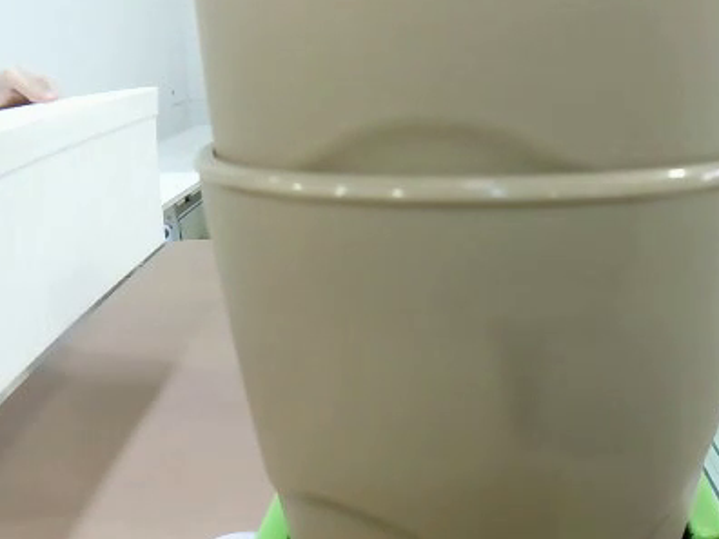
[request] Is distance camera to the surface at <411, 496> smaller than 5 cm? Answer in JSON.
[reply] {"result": false}
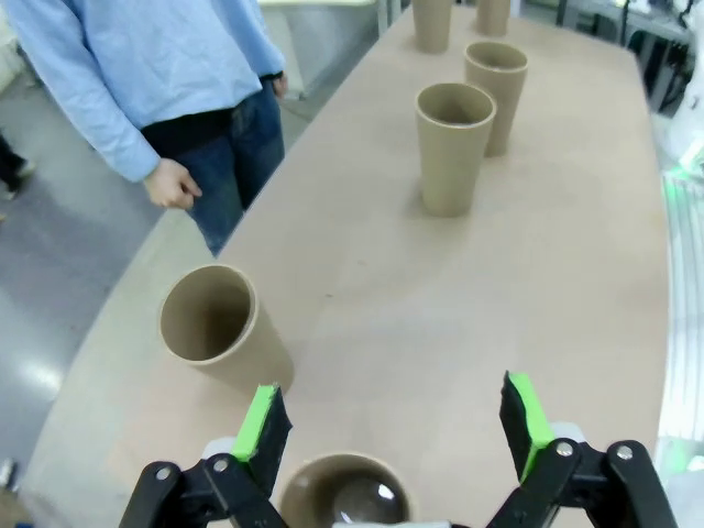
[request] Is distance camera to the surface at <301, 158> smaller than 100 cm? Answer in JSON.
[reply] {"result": true}
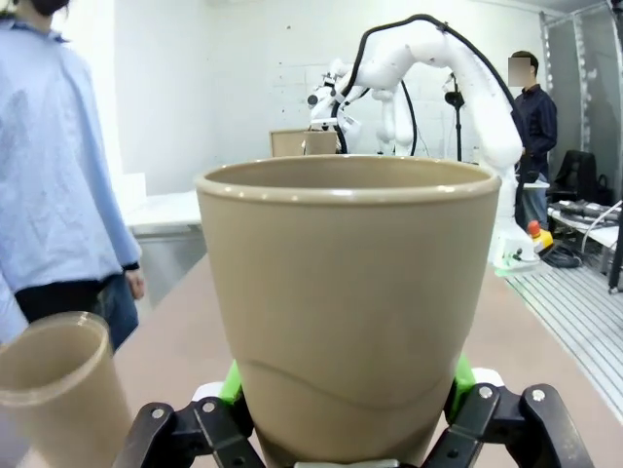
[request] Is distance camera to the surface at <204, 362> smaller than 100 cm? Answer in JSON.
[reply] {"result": true}
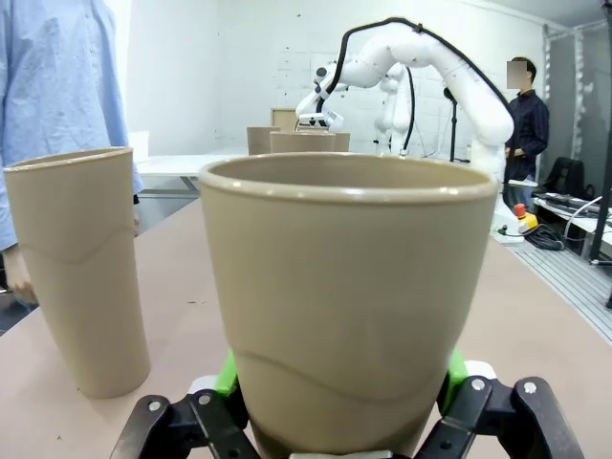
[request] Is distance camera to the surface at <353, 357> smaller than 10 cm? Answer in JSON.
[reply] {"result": true}
